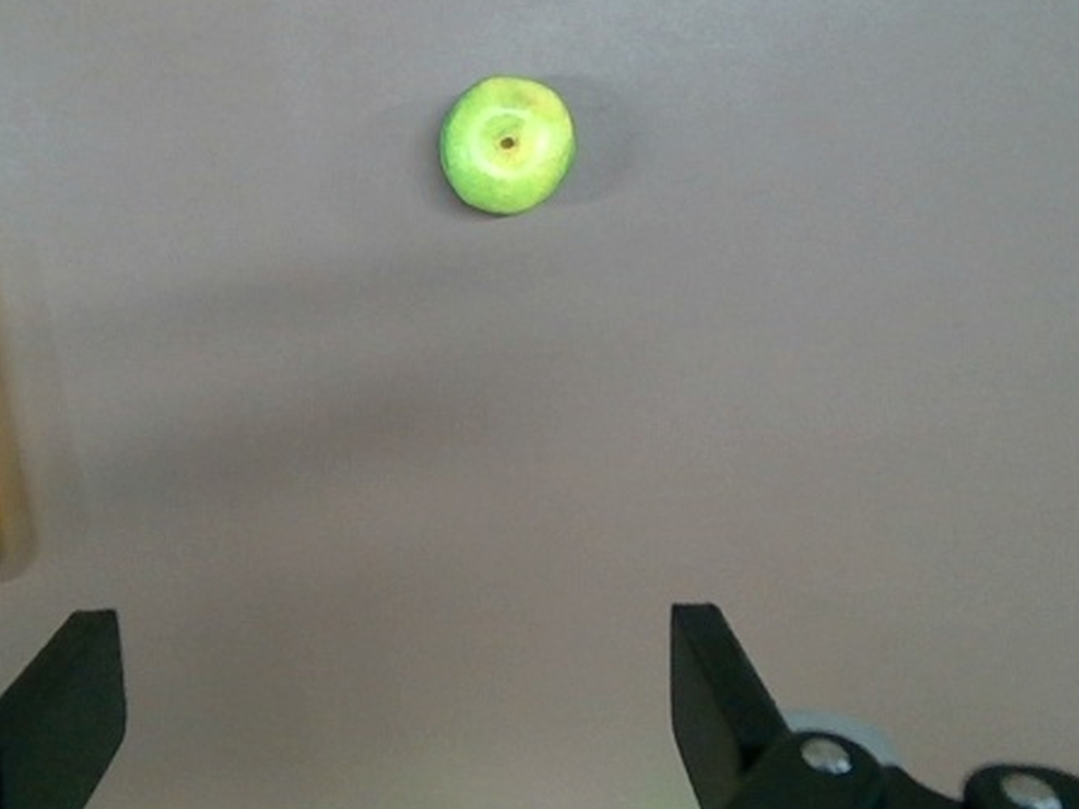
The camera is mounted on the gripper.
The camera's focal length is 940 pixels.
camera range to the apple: 53 centimetres
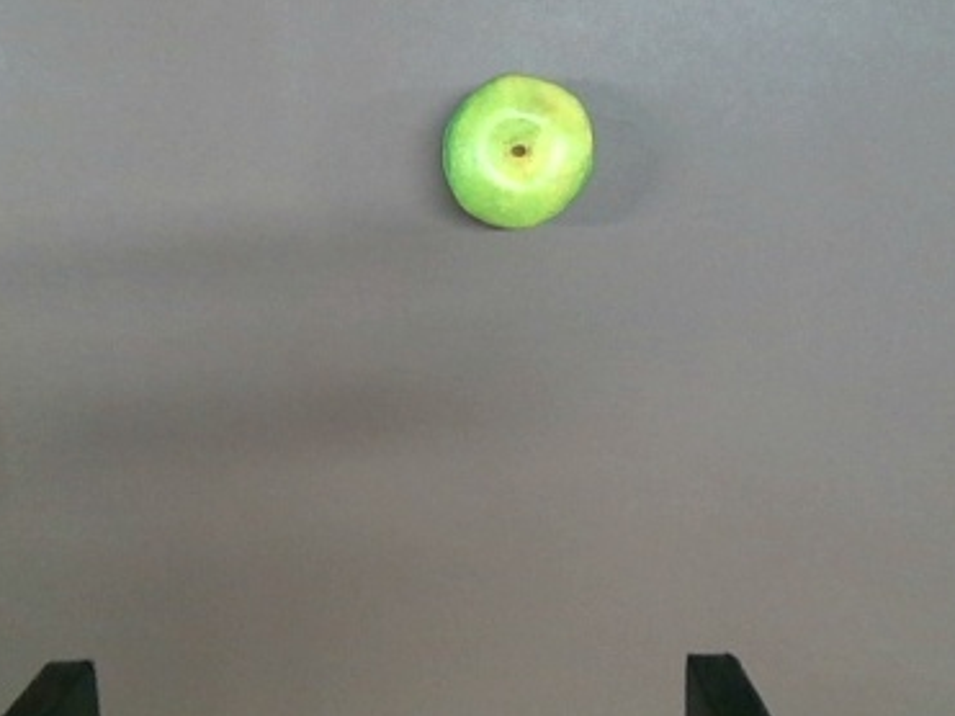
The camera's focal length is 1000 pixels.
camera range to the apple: 51 centimetres
